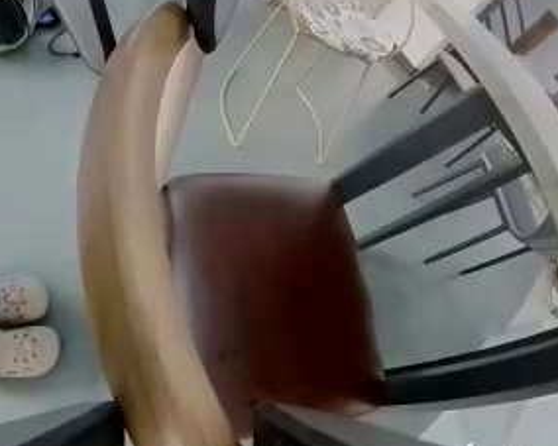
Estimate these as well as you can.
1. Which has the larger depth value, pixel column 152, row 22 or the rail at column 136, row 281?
Pixel column 152, row 22 sits farther back.
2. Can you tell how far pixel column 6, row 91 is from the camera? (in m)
It's roughly 0.679 metres from the lens.
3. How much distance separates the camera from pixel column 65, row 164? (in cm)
70.5 centimetres from the camera.
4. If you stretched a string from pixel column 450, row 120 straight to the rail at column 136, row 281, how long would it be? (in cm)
roughly 43.6 centimetres
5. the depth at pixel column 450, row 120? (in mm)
Approximately 388 millimetres.
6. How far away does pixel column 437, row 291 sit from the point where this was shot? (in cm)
I'd say 132.5 centimetres.
